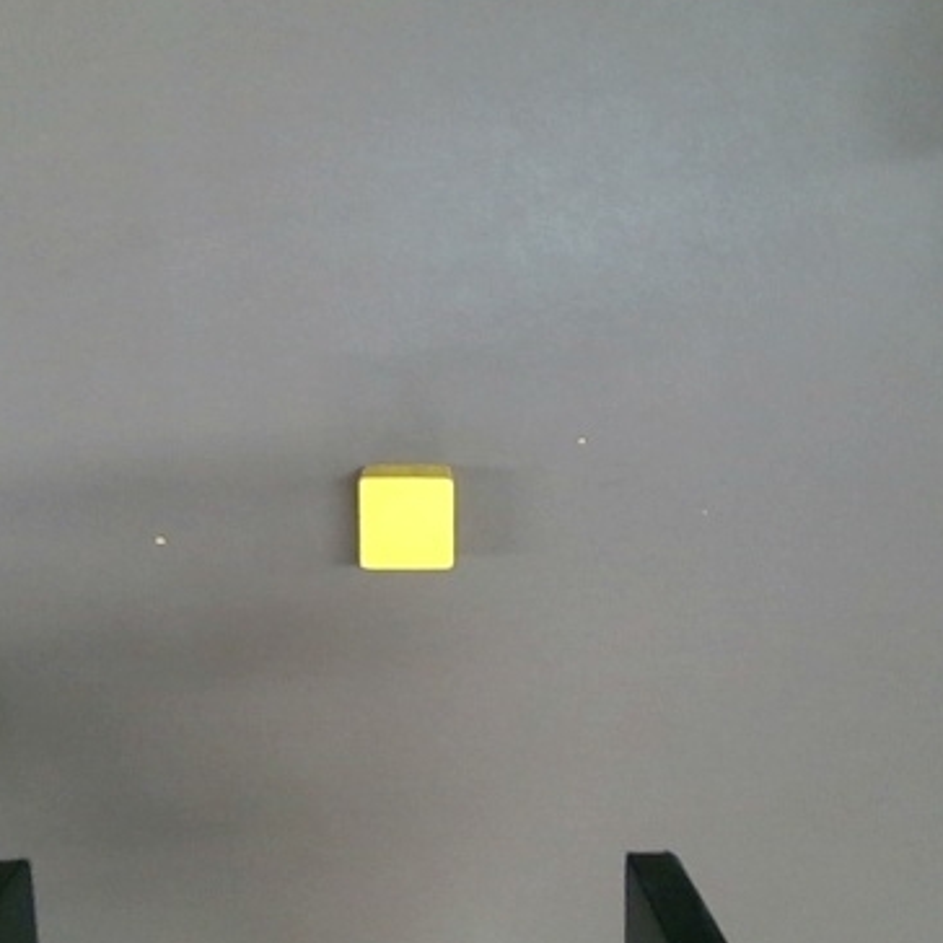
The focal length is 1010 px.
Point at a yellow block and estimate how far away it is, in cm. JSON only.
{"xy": [405, 503], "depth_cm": 52.5}
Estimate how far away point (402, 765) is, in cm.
60.5
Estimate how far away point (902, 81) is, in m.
0.525
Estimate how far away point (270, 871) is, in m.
0.620
